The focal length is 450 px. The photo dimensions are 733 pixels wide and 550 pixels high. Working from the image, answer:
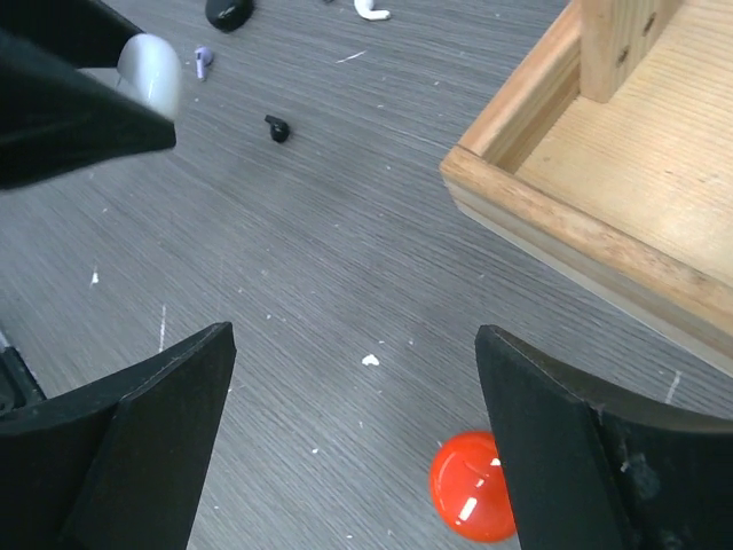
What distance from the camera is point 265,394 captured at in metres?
0.292

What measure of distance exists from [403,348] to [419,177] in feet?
0.371

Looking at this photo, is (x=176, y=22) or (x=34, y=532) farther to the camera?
(x=176, y=22)

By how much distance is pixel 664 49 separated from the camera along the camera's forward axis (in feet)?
0.822

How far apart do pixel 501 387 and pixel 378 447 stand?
0.147 m

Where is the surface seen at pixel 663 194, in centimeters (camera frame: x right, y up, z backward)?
(15.5, 4.4, -22.8)

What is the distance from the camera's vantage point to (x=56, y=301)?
410 mm

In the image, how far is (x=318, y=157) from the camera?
335mm

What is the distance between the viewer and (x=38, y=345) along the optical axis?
1.316ft

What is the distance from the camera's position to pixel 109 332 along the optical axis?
36.9 cm

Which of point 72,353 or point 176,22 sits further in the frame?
point 176,22

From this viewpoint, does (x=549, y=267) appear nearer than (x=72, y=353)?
Yes

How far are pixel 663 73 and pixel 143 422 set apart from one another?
11.80 inches

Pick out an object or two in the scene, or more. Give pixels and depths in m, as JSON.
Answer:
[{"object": "wooden tray", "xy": [550, 224], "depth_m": 0.201}, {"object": "red disc", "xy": [472, 500], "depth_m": 0.206}]

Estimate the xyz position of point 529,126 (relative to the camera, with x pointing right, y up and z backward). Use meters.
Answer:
(0.092, 0.083, -0.242)

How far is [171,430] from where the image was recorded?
0.336 ft

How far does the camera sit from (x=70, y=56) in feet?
0.687

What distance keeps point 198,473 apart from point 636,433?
0.104m
